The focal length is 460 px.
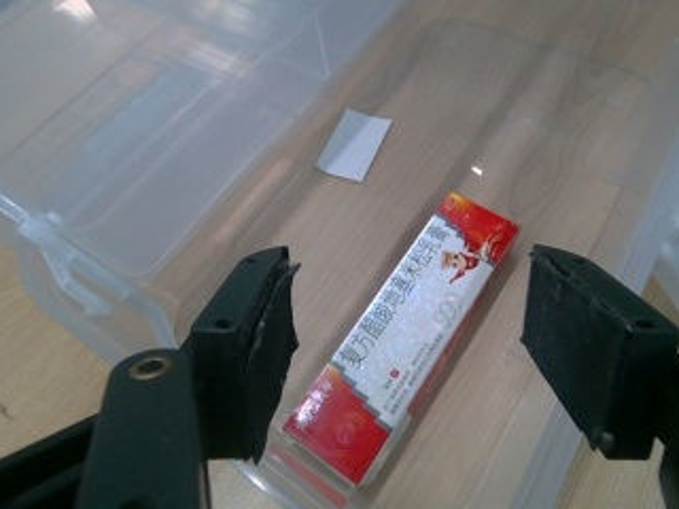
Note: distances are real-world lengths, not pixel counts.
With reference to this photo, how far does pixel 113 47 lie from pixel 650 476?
45.0cm

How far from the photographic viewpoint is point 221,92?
13.24 inches

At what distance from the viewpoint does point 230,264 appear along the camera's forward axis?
0.877 ft

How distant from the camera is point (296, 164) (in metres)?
0.295

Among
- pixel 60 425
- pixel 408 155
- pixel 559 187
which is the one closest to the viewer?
pixel 60 425

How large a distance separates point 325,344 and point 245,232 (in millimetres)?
86

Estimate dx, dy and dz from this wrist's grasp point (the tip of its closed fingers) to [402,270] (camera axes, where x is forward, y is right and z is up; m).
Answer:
(0.107, 0.015, 0.000)

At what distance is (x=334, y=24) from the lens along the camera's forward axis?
356 mm

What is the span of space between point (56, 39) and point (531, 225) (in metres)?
0.405

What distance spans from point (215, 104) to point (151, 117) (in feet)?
0.152

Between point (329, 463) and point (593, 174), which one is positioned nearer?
point (329, 463)

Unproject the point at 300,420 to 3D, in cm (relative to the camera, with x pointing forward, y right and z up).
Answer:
(19.4, -1.6, -7.0)

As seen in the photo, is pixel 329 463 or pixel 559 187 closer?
pixel 329 463

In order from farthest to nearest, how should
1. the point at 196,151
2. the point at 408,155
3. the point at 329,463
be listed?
the point at 196,151, the point at 408,155, the point at 329,463

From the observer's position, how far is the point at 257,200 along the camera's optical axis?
0.285 m

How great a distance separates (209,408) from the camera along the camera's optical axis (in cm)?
7.6

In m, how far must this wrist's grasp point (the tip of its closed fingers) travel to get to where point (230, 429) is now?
0.054

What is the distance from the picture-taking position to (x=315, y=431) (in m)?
0.192

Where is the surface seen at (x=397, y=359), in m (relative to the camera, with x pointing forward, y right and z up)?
(0.201, 0.026, -0.046)

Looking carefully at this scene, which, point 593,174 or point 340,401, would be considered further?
point 593,174

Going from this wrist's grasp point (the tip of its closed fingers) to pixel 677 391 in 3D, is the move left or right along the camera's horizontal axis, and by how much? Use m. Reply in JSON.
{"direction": "right", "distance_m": 0.036}

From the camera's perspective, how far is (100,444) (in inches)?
2.24

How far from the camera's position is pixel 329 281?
25.4 centimetres

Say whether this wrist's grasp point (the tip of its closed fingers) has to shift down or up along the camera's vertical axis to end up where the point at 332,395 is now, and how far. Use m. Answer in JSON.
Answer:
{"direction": "down", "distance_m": 0.053}

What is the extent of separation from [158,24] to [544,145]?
1.049ft

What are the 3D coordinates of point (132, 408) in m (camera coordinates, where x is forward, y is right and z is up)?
(0.063, -0.028, -0.021)

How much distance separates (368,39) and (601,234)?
217 millimetres
